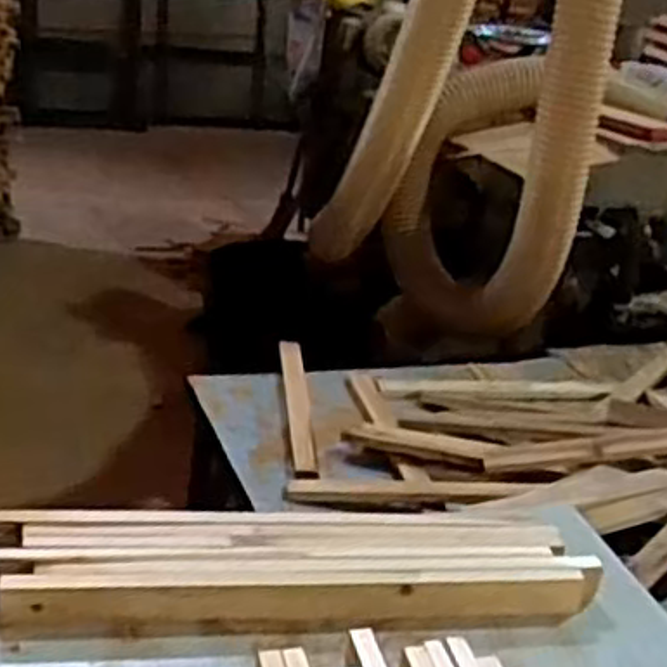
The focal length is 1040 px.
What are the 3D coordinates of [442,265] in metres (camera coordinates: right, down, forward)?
(0.241, -0.149, 2.284)

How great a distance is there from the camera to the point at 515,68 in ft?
7.98

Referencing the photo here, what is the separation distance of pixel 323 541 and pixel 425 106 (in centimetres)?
131.1

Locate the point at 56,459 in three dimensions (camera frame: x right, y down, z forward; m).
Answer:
(-0.711, 0.324, 2.673)

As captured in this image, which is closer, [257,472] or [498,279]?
[257,472]

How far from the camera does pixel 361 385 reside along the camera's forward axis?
1854mm

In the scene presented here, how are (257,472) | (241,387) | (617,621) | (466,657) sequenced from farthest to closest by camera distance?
1. (241,387)
2. (257,472)
3. (617,621)
4. (466,657)

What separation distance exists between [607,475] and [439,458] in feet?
0.86

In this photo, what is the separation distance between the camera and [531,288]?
2.05 meters

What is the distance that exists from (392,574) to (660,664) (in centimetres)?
23.9

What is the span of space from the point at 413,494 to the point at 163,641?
0.75 meters

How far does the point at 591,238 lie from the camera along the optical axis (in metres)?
2.35

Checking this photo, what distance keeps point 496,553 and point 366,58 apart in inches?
75.87

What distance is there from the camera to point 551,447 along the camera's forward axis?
5.229ft

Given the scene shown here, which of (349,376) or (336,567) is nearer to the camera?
(336,567)

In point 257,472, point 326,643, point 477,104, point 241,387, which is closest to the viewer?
point 326,643

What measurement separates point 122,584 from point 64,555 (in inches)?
2.42

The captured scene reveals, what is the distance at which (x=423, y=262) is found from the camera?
2293mm

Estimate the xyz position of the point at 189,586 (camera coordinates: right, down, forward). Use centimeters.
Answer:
(-11.9, 20.9, 86.2)

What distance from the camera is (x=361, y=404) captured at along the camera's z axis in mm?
1774

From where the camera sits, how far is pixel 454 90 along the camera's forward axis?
7.486 feet

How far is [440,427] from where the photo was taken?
68.52 inches
